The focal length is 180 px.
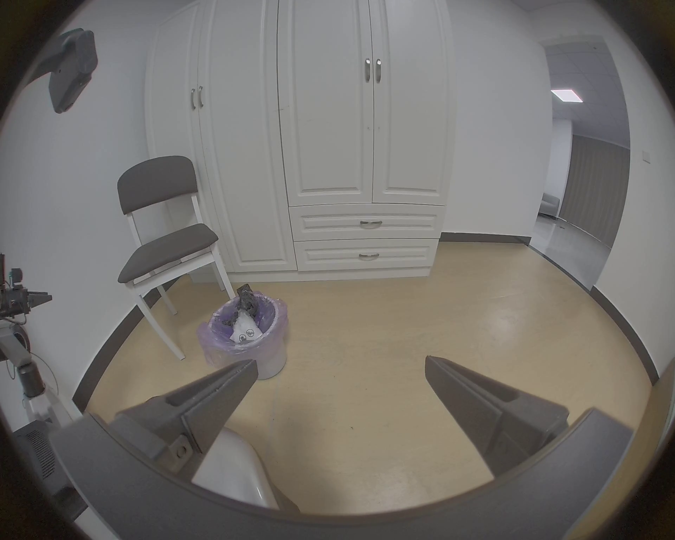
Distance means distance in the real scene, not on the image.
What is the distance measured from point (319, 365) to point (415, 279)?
0.757 metres

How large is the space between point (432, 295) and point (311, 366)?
2.369 ft

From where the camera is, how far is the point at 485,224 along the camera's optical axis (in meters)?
1.430

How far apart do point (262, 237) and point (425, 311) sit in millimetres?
910

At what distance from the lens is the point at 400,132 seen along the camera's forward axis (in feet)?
2.129

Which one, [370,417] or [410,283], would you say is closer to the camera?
[370,417]

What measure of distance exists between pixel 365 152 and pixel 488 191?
135.5cm

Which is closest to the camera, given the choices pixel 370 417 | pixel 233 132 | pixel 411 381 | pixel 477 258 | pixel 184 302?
pixel 370 417

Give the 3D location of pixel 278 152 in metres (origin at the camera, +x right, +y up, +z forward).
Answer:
(-0.253, 0.514, 0.693)

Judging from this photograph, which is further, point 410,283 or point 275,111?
point 410,283

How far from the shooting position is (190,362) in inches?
23.21

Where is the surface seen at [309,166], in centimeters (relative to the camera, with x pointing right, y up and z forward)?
(-11.8, 45.8, 73.2)

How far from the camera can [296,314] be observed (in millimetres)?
852

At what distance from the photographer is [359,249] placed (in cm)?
95.5

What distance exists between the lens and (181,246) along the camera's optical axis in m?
0.511

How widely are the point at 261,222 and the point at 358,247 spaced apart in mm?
517

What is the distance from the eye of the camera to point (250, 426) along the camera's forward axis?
422mm

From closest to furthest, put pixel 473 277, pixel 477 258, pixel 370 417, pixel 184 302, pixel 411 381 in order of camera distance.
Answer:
pixel 370 417
pixel 411 381
pixel 184 302
pixel 473 277
pixel 477 258

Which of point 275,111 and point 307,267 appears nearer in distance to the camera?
point 275,111

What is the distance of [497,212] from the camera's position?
1352 millimetres

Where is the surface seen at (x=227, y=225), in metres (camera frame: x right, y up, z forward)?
(-0.581, 0.237, 0.867)

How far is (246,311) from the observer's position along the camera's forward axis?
1.773ft

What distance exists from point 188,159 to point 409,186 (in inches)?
42.03
